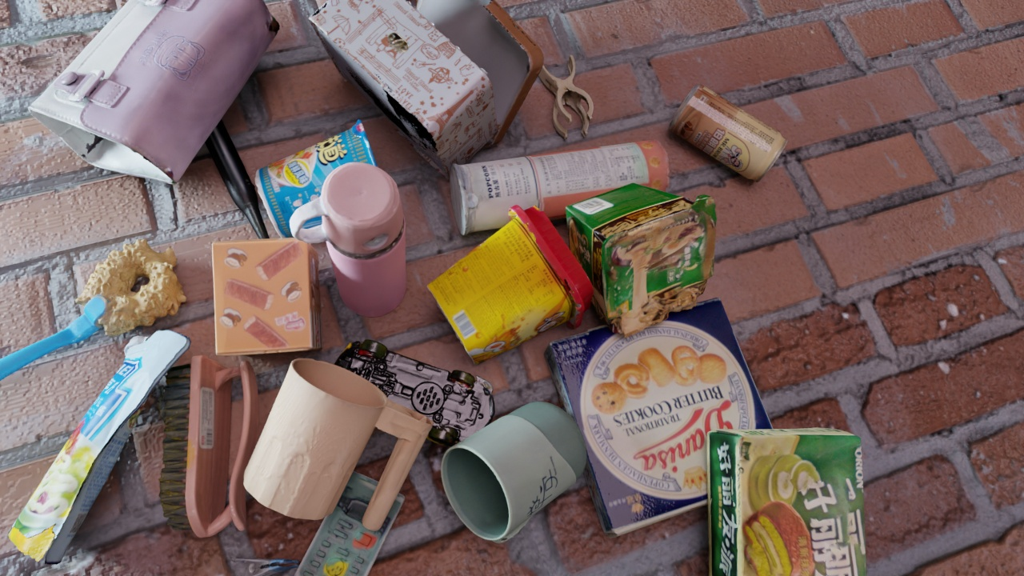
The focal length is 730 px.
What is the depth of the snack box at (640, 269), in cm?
68.9
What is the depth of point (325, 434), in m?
0.556
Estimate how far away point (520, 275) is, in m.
0.623
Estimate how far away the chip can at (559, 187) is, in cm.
74.3
